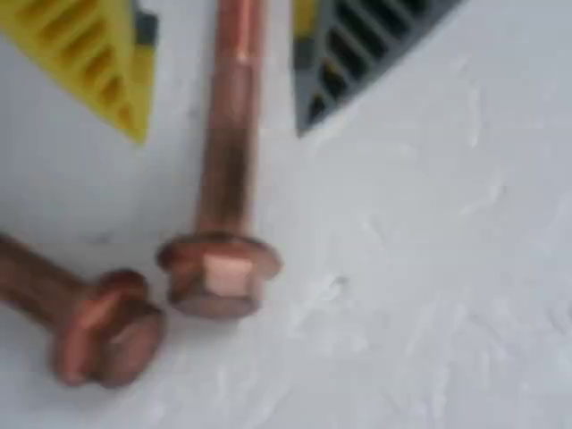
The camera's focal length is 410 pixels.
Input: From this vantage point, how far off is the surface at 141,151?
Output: roughly 0.146m
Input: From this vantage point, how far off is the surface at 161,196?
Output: roughly 0.150m
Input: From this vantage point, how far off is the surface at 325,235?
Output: roughly 0.156m
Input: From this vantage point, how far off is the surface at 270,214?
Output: roughly 0.153m
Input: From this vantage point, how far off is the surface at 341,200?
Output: roughly 0.153m
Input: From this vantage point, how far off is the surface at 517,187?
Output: roughly 0.158m
